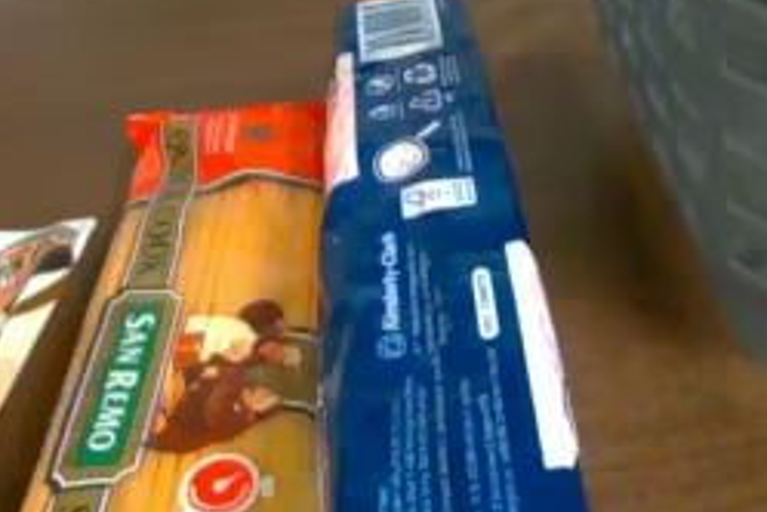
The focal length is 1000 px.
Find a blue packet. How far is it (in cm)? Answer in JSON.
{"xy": [438, 331], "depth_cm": 24.4}
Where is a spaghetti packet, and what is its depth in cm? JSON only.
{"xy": [170, 439], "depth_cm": 28.0}
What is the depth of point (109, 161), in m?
0.46
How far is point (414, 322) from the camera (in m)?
0.25
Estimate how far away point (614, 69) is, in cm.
47.3
